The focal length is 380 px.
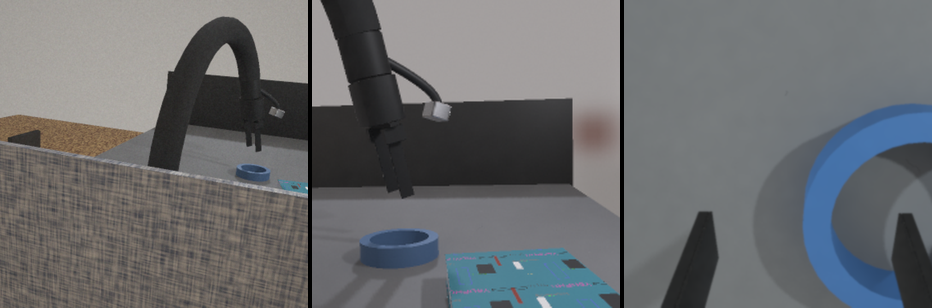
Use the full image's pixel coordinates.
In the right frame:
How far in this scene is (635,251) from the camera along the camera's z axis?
0.679 ft

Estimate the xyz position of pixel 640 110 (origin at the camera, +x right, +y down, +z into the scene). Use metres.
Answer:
(-0.065, -0.020, 0.185)

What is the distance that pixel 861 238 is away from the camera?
0.19m

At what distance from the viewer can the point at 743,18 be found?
16.9 centimetres

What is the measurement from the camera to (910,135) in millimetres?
152

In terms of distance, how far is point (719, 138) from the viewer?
18.5 centimetres

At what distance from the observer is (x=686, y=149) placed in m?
0.19

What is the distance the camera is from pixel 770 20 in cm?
16.8

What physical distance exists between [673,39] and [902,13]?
102 millimetres

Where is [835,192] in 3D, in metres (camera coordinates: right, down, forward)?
(0.024, 0.017, 0.162)

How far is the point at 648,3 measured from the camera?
0.563ft

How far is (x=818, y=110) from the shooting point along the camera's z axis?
0.581 feet

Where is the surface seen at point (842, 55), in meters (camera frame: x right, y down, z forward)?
(0.029, -0.044, 0.169)
